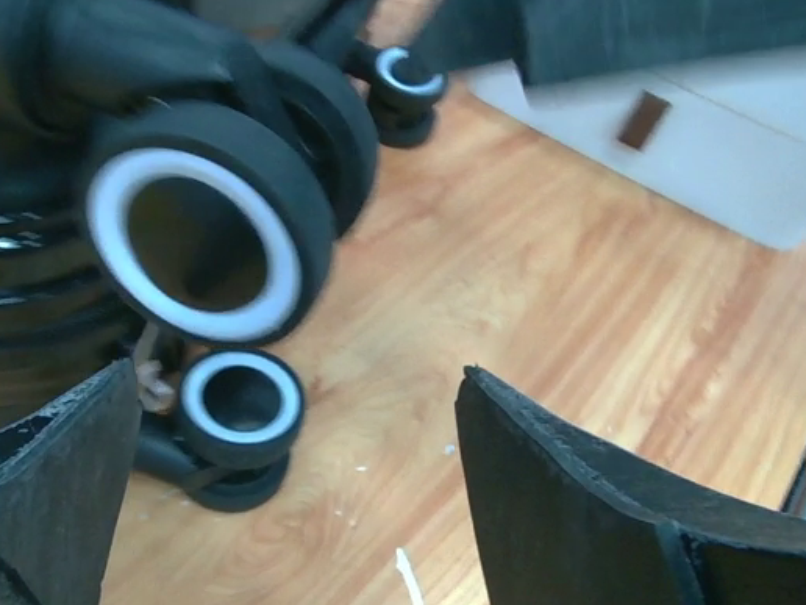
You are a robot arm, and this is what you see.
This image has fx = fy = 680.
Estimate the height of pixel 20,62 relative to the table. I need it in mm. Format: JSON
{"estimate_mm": 205}
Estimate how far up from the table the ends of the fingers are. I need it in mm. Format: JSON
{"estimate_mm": 158}
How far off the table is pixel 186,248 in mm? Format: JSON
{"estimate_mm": 182}
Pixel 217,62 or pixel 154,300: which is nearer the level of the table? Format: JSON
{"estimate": "pixel 154,300"}
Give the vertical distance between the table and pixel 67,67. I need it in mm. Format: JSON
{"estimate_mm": 205}
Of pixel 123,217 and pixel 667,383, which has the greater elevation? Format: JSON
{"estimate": "pixel 123,217"}
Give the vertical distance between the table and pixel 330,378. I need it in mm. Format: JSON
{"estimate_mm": 0}
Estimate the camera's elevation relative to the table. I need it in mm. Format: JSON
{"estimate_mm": 283}
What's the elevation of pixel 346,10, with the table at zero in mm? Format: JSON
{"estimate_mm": 129}
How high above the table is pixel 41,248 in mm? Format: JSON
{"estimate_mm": 149}
